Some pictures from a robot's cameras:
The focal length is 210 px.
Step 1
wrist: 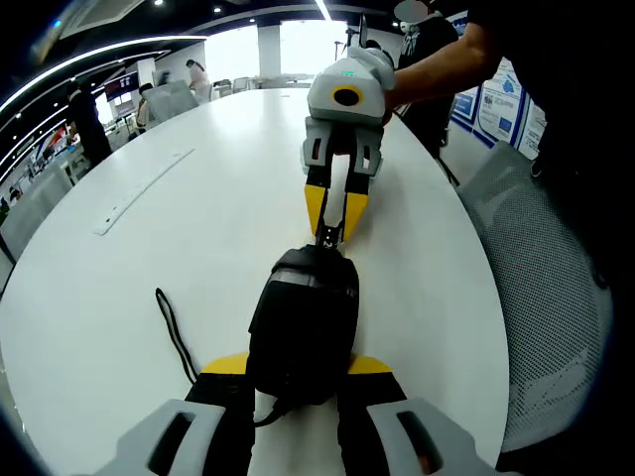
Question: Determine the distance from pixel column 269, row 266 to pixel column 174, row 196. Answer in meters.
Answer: 0.216 m or so.

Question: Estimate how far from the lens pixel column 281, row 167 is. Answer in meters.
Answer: Approximately 0.329 m.

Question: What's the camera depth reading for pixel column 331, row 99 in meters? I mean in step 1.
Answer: It's roughly 0.156 m from the lens.

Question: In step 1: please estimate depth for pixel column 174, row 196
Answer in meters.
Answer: Somewhere near 0.279 m.

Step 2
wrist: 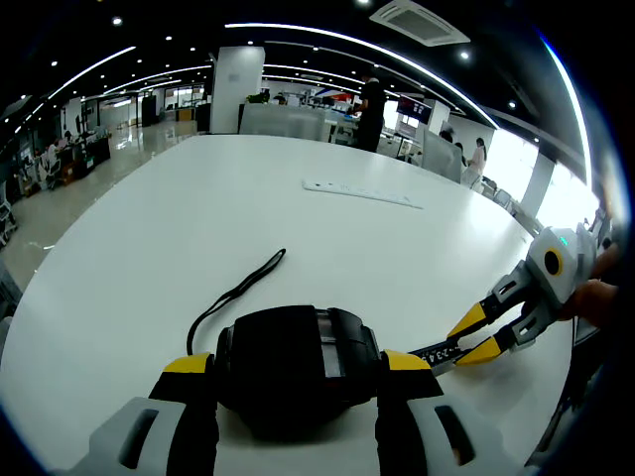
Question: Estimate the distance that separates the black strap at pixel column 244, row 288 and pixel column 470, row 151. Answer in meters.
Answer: About 6.912 m, straight-line.

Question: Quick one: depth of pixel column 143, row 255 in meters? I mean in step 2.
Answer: It's 0.195 m away.

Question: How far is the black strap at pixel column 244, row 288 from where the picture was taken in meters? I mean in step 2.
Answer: Its depth is about 0.190 m.

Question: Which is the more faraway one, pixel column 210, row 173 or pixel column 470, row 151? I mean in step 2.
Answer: My answer is pixel column 470, row 151.

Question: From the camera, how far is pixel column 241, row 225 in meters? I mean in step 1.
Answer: Pixel column 241, row 225 sits about 0.235 m away.

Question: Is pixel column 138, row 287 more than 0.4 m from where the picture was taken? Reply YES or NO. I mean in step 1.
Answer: NO.

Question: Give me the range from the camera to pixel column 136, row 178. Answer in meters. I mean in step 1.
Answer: Somewhere near 0.341 m.

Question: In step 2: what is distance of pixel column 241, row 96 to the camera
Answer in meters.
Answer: Roughly 3.909 m.

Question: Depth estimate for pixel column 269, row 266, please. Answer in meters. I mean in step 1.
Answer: Around 0.200 m.

